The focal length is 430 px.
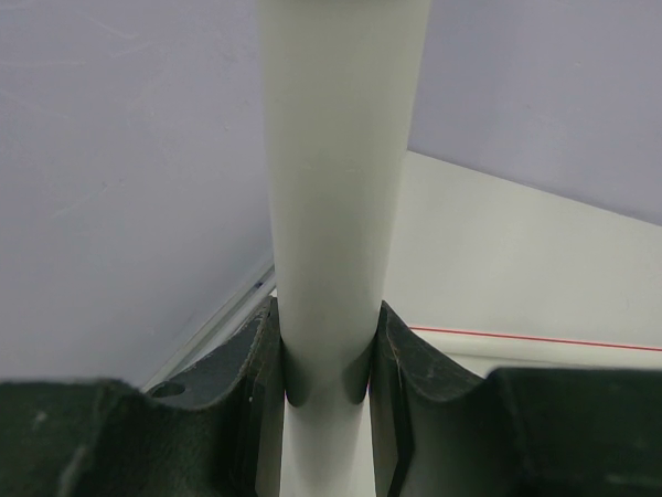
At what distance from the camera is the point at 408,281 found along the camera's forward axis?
0.49 m

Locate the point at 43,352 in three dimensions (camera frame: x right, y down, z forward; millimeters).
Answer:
(-218, 79, 327)

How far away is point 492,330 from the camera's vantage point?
0.44 metres

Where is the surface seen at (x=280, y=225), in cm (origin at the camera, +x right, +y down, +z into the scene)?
(-1.0, -0.5, 8.9)

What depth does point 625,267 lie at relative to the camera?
0.51 meters

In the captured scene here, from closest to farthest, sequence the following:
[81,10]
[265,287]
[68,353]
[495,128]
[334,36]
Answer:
1. [334,36]
2. [81,10]
3. [68,353]
4. [265,287]
5. [495,128]

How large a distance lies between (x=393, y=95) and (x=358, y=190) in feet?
0.06

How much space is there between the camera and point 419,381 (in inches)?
3.04

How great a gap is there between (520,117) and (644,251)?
230 mm

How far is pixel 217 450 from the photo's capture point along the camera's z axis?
0.193ft

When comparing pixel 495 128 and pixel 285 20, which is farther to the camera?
pixel 495 128

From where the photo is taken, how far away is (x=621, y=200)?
0.57 metres

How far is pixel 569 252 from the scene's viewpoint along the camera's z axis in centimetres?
52.6

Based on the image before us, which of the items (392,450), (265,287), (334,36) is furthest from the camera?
(265,287)

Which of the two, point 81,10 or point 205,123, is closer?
point 81,10

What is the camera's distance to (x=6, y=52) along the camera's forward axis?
0.781 feet

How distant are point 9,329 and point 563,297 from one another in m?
0.51

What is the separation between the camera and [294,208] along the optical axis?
8.3cm

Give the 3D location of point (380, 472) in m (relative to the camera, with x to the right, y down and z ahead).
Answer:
(0.013, 0.057, 0.109)

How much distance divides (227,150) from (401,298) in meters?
0.24

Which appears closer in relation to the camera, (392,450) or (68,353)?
(392,450)

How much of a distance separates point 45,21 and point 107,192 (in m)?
0.12

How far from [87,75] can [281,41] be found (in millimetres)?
275
